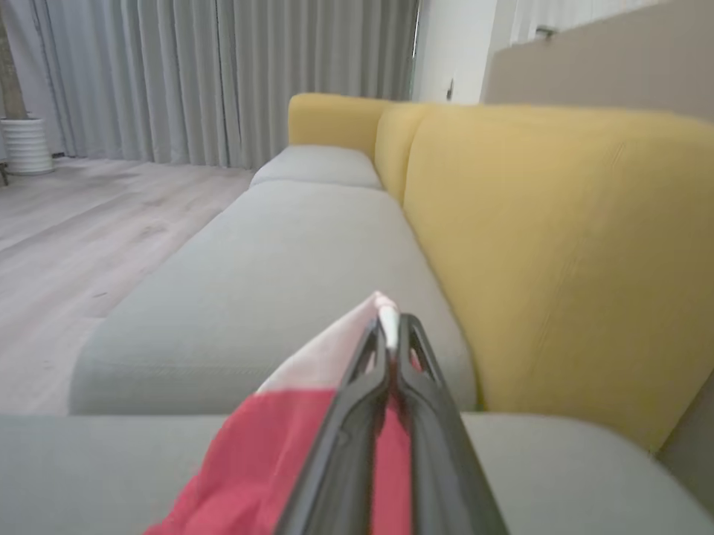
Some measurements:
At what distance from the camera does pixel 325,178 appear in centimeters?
159.2 centimetres
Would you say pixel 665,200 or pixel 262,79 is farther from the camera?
pixel 262,79
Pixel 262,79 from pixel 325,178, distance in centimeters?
207.5 centimetres
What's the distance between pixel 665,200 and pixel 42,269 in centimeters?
180.7 centimetres
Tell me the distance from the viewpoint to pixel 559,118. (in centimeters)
51.0 centimetres
